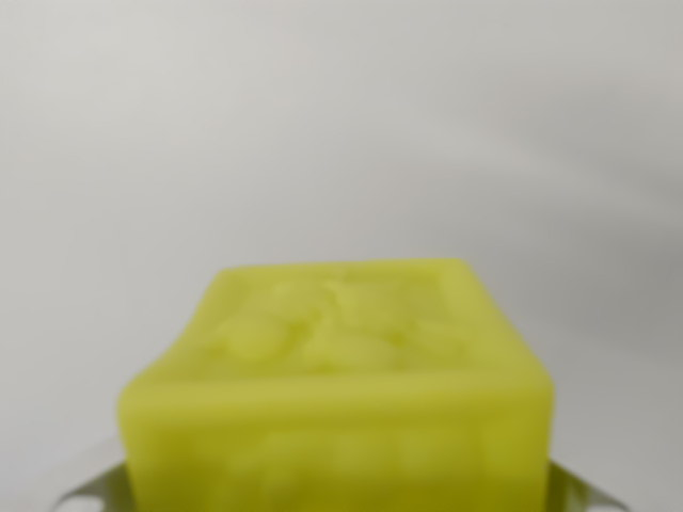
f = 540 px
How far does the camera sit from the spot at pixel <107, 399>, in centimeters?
40.7 centimeters
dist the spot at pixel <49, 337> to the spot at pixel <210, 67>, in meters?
0.226 meters
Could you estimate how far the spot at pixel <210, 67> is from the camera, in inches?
13.3 inches
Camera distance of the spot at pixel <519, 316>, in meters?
0.382 meters
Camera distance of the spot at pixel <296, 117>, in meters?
0.347 meters
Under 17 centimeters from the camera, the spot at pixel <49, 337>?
no
